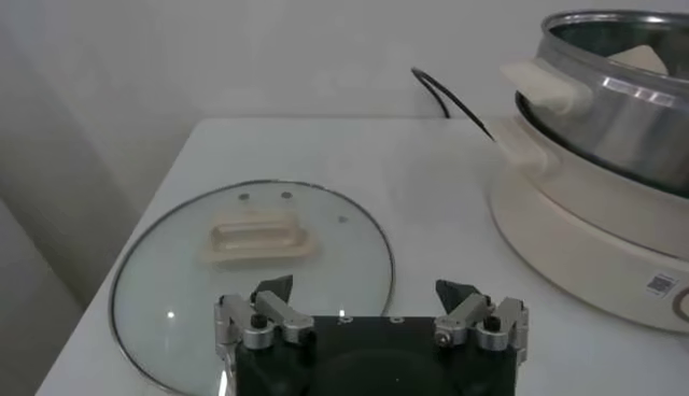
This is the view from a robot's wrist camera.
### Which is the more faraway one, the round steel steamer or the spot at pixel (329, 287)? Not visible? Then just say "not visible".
spot at pixel (329, 287)

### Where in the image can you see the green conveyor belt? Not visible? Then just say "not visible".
not visible

